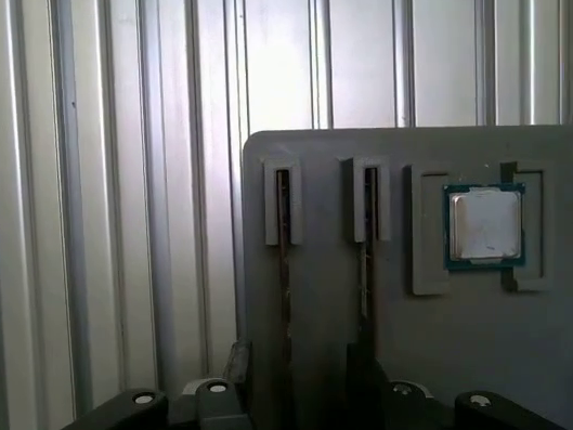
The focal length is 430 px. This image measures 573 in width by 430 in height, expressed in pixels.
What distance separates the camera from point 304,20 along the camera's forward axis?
199 millimetres

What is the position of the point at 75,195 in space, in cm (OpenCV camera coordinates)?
(-9.8, -0.9, 19.5)

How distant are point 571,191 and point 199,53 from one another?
18.3 centimetres

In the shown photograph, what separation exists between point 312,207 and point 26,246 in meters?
0.13

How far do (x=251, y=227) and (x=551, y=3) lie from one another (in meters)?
0.18

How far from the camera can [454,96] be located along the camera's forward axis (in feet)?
0.67

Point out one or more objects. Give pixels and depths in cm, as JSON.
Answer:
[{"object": "processor chip", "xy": [485, 224], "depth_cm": 18.7}]

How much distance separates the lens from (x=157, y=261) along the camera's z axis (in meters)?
0.20

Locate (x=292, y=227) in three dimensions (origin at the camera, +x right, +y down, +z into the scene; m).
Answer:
(0.002, 0.005, 0.172)

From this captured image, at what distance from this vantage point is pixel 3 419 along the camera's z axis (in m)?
0.20

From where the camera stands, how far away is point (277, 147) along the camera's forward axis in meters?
0.19

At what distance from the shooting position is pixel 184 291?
0.653 ft

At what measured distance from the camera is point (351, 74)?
201 millimetres

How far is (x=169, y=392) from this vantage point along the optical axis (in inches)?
7.90

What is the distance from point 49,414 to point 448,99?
24.1 centimetres
